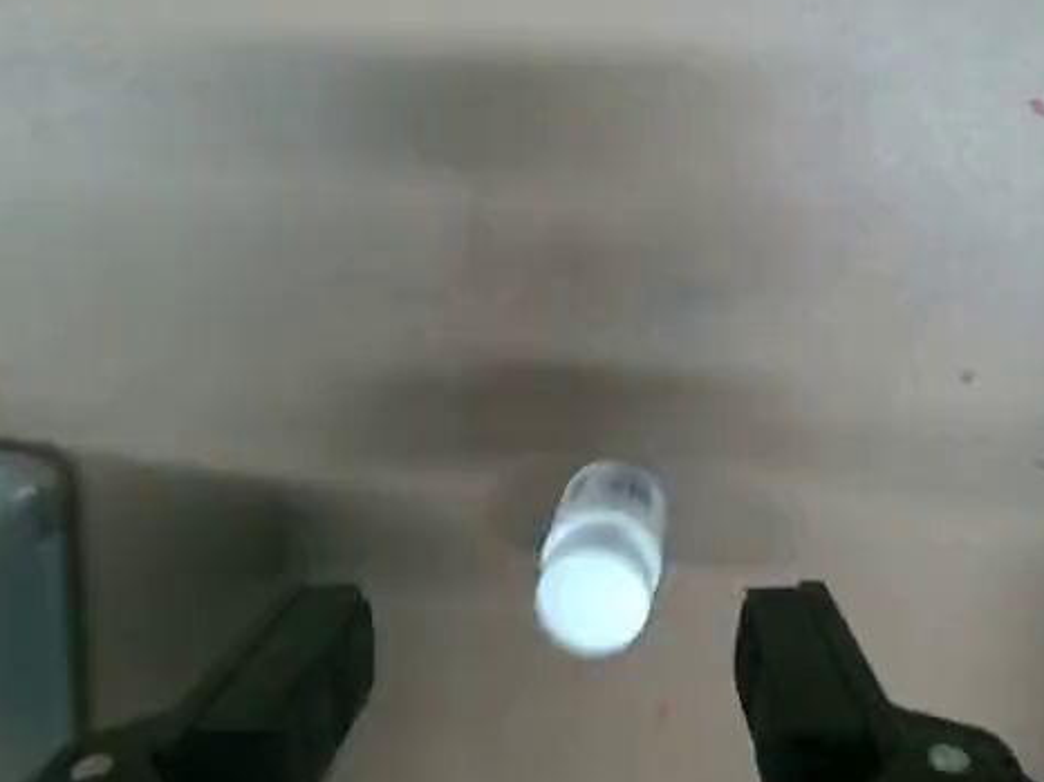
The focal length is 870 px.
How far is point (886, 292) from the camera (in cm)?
26.9
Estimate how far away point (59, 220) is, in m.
0.290
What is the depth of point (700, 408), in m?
0.285
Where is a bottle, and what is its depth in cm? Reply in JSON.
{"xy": [601, 552], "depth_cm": 23.4}
